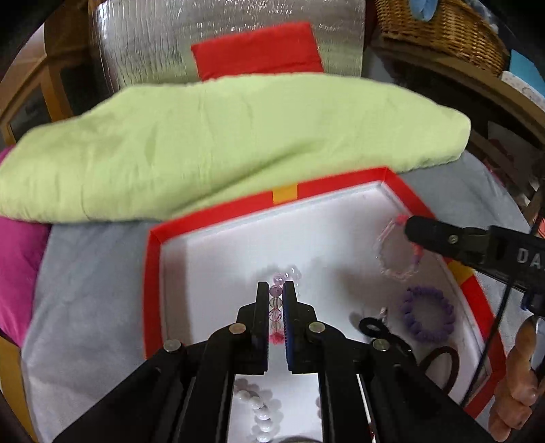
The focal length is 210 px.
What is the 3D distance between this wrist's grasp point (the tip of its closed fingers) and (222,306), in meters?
0.05

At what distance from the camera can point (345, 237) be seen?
0.19 m

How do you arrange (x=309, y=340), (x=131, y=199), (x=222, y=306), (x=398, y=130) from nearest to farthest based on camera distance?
(x=309, y=340) → (x=222, y=306) → (x=131, y=199) → (x=398, y=130)

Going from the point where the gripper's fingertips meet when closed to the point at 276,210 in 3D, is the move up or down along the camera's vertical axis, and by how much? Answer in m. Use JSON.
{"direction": "up", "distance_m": 0.058}

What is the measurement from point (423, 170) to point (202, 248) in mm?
342

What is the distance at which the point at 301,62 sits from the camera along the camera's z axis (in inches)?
19.21

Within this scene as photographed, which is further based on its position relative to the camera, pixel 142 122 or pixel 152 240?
pixel 142 122

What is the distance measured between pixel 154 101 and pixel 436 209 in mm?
462

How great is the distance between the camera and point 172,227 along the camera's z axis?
186 mm

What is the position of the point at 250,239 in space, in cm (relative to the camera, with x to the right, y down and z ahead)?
(-2.0, 0.5, 19.3)

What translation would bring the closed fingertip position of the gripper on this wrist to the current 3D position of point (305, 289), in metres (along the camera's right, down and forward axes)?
(0.026, 0.009, 0.029)

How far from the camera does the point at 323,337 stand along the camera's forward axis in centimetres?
7.3

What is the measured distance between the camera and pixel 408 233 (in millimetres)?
120

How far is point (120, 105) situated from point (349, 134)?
1.433 ft

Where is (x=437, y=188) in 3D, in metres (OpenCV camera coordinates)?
(0.250, -0.069, 0.238)

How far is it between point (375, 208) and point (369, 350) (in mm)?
174

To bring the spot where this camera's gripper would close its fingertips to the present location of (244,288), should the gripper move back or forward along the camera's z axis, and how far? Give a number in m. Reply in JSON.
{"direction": "forward", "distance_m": 0.034}

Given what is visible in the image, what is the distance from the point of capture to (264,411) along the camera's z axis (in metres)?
0.10

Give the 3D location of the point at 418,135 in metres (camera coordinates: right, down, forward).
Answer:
(0.218, -0.147, 0.230)

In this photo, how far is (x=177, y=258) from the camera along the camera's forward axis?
0.19m

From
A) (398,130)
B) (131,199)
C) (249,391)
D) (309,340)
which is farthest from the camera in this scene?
(398,130)

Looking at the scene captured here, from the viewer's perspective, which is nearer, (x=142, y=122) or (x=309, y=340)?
(x=309, y=340)

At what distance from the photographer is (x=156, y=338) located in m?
0.13

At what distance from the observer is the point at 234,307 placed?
15.5 cm

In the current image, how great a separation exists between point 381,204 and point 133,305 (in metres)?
0.28

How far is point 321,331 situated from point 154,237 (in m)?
0.17

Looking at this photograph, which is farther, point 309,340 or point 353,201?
point 353,201
